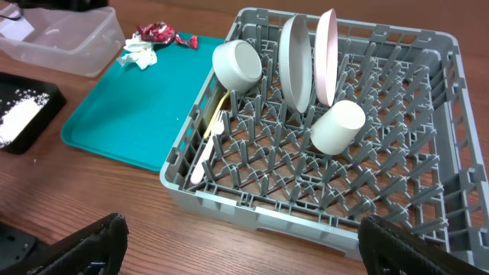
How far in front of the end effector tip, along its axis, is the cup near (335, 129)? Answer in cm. The approach depth from the fingertips to the cup near (335, 129) is about 30.9 cm.
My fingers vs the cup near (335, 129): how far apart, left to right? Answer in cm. The off-center distance of the cup near (335, 129) from the gripper centerline is 15.2 cm to the right.
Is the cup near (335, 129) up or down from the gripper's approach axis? For pointing at the cup near (335, 129), the required vertical shift in the gripper's own frame is down.
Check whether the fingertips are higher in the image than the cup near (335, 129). No.
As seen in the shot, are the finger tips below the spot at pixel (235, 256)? No.
